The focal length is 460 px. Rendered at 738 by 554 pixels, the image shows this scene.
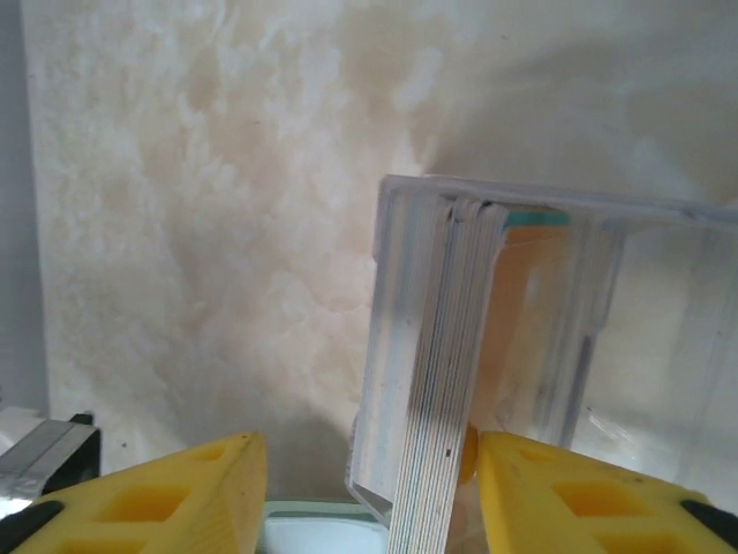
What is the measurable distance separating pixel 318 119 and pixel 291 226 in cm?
5.3

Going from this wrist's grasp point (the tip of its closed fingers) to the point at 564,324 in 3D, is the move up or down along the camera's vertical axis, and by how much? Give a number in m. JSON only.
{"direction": "up", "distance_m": 0.022}

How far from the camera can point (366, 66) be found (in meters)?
0.187

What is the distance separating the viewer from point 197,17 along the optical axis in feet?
0.863

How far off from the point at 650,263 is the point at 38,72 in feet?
1.856

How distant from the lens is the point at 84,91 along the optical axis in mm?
383

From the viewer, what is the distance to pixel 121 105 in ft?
1.110

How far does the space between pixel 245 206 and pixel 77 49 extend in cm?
27.6

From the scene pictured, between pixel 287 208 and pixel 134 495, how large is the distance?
6.76 inches

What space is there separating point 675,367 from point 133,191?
35.1 cm

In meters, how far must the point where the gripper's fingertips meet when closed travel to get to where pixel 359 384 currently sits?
0.113

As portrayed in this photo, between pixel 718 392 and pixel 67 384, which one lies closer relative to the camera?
pixel 718 392

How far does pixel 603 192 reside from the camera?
0.134 metres

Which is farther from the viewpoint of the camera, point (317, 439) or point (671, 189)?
point (317, 439)

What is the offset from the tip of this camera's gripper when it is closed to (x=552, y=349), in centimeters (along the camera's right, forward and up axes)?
(5.7, 5.0, 1.4)

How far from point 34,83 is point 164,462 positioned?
555 millimetres

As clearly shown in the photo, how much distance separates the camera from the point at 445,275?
0.296 feet

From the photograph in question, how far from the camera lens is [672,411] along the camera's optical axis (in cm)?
12.8

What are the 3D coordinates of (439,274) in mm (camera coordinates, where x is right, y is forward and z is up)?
(14, 91, 2)

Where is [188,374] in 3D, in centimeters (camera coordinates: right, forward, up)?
(-12.3, 30.9, -6.3)

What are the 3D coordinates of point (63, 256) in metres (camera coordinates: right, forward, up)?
(-0.309, 0.455, 0.025)

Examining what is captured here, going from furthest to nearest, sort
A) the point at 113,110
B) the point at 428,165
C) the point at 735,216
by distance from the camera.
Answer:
1. the point at 113,110
2. the point at 428,165
3. the point at 735,216

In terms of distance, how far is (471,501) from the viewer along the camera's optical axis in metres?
0.099

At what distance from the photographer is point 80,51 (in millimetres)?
381

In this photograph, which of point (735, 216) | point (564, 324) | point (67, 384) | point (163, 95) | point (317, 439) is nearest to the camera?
point (735, 216)

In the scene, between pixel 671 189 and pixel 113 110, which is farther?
pixel 113 110

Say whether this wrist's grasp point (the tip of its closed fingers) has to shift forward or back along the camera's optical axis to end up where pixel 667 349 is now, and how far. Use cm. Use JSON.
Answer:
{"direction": "forward", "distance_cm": 3.4}
